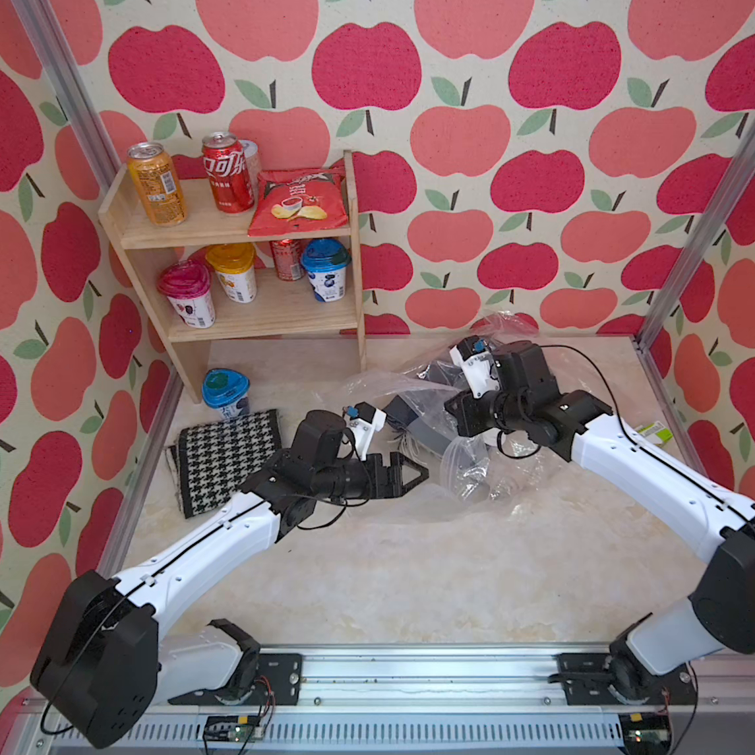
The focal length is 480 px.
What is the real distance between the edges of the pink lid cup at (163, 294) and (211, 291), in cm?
8.4
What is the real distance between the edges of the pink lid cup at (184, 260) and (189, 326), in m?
0.124
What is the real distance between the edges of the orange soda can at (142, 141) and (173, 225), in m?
0.124
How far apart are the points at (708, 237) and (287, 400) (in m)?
0.975
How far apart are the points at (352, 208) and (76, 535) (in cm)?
74.5
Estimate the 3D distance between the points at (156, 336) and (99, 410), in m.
0.173
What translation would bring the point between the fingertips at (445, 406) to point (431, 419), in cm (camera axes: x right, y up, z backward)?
-1.9, -2.6, -5.5
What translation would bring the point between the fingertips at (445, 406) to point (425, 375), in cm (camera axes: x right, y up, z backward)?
-2.7, 5.5, -9.8
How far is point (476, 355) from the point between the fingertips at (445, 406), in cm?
13.7
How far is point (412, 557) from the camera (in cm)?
88.3
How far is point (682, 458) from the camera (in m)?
1.019
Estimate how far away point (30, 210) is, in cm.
73.7
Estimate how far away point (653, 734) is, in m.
0.727
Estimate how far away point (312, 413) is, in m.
0.669
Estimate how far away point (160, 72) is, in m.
0.813
